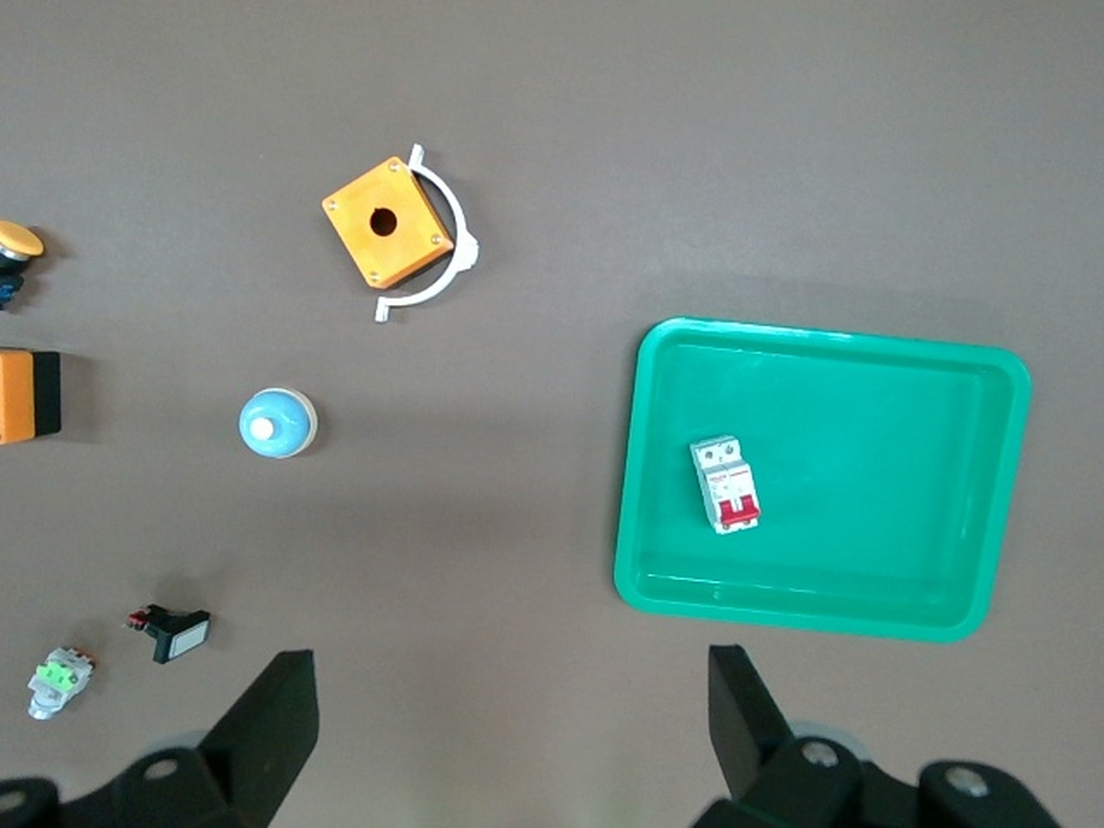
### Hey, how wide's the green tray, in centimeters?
About 33 cm across.

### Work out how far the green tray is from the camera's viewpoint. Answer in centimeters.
Depth: 59 cm.

